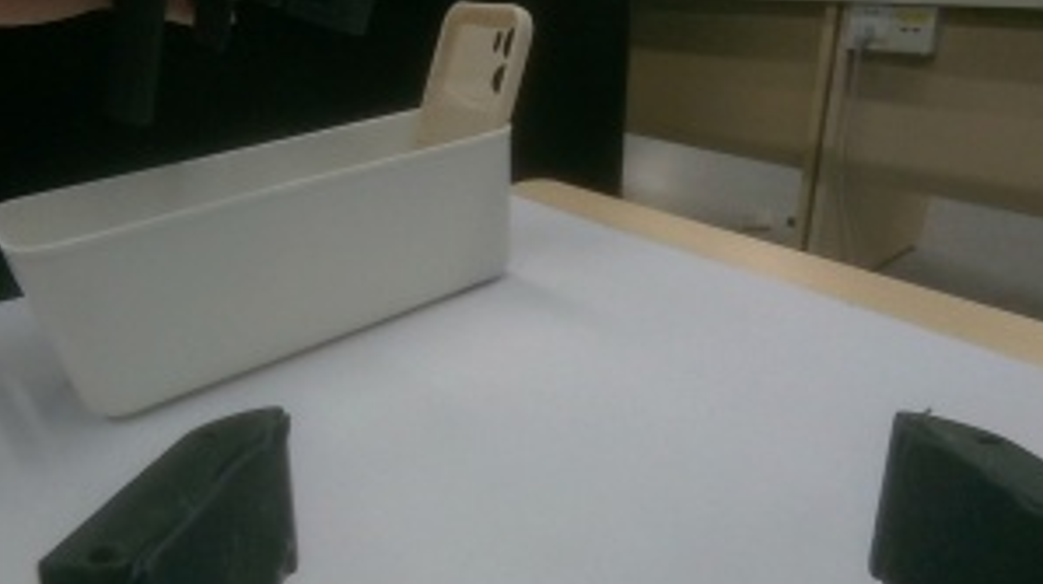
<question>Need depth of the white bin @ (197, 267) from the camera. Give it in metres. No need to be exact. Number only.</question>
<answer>0.37</answer>
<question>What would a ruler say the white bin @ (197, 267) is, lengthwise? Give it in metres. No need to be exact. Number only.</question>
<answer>0.26</answer>
